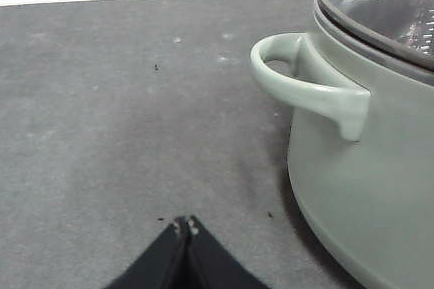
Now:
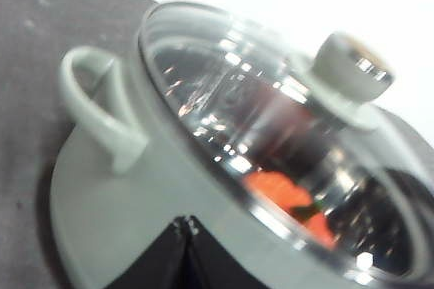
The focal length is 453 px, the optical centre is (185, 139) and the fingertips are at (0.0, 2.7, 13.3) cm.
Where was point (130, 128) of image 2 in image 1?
[346, 88]
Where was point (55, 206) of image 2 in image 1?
[303, 204]
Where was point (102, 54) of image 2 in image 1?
[288, 35]
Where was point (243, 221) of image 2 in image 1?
out of view
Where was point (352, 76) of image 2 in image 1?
out of view
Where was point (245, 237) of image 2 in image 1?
out of view
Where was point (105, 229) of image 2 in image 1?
[364, 205]
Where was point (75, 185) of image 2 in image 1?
[313, 170]
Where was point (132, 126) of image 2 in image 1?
[347, 86]
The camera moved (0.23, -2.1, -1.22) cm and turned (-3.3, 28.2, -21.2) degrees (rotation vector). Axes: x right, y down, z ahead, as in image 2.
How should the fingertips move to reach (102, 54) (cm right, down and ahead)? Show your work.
Same point in image 1: (288, 35)
Lens distortion: small
Corrected for the turn = (288, 35) rotated by (3.3, -28.2, 21.2) degrees = (102, 11)
Shift in y = 11 - 54 = -43 px
Pixels from centre = 11 - 139 = -128 px
Depth = (focal length × move down - pixels from centre × move ahead) / shift = (453 × (-2.1) - (-128) × (-1.22)) / (-43) = (-951.3 - 156.16) / (-43) = -1107.46 / (-43) = 25.8 cm
Right of the camera = (x - centre x) × depth / focal length = (102 - 185) × 25.8 / 453 = -4.7 cm
Down from the camera = (y - centre y) × depth / focal length = (54 - 139) × 25.8 / 453 = -4.8 cm
From the fingertips = (right, down, depth) - fingertips = (-4.7, -4.8, 25.8) - (0.0, 2.7, 13.3) = (-4.7, -7.5, 12.5) cm
Is that point where the fingertips would close? no
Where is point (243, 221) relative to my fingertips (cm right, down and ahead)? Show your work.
Same point in image 1: out of view, so can't triangulate
Estimated depth ≈ 19.7 cm
Right of the camera = (x - centre x) × depth / focal length = (243 - 185) × 19.7 / 453 = 2.5 cm
Down from the camera = (y - centre y) × depth / focal length = (221 - 139) × 19.7 / 453 = 3.6 cm
From the fingertips = (right, down, depth) - fingertips = (2.5, 3.6, 19.7) - (0.0, 2.7, 13.3) = (2.5, 0.9, 6.4) cm
Is that point where the fingertips would close? no
